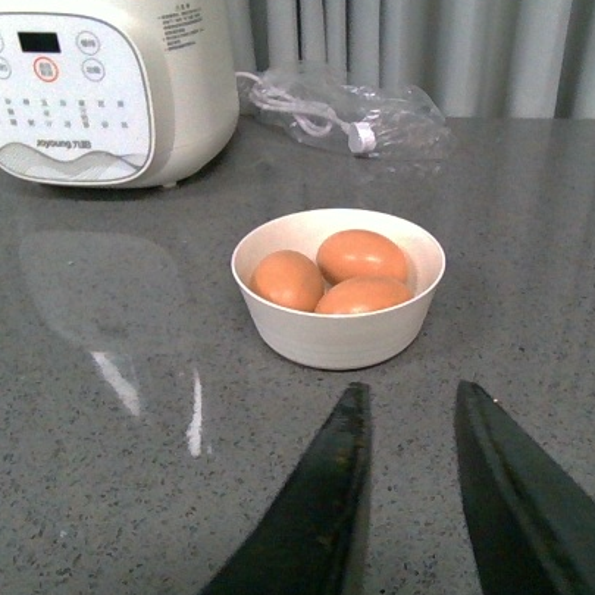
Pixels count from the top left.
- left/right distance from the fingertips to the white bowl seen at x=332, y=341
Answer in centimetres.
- About 1.8 cm left.
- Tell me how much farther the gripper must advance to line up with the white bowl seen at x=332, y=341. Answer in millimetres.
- Around 160 mm forward.
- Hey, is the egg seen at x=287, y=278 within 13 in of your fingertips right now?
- Yes.
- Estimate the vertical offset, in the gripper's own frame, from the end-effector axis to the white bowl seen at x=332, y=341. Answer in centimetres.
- It's 10.9 cm down.
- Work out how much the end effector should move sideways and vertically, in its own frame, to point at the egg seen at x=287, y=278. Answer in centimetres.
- It's 4.4 cm left and 9.5 cm down.
